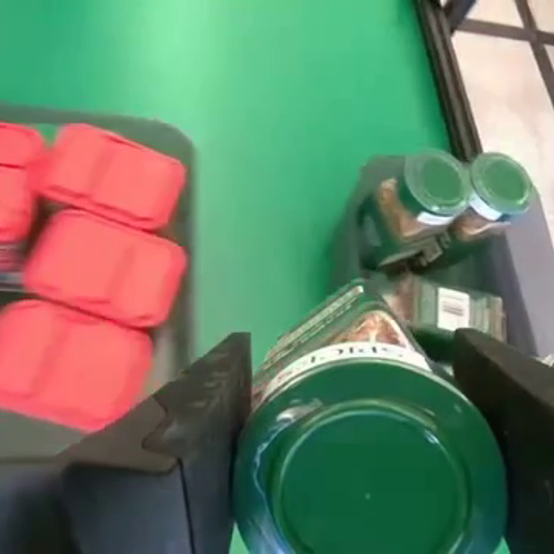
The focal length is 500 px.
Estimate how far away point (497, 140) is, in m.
1.80
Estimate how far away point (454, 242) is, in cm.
34.0
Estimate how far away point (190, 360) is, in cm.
35.0
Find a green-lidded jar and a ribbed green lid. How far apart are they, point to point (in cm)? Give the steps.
Green-lidded jar: pixel (368, 470), depth ≈ 7.8 cm
Ribbed green lid: pixel (502, 179), depth ≈ 31.8 cm
Offset across the image ≈ 15.0 cm
Depth offset = 31.8 - 7.8 = 24.0 cm
Distance = √(offset across the image² + depth offset²) = √(15.0² + 24.0²) = 28.3 cm
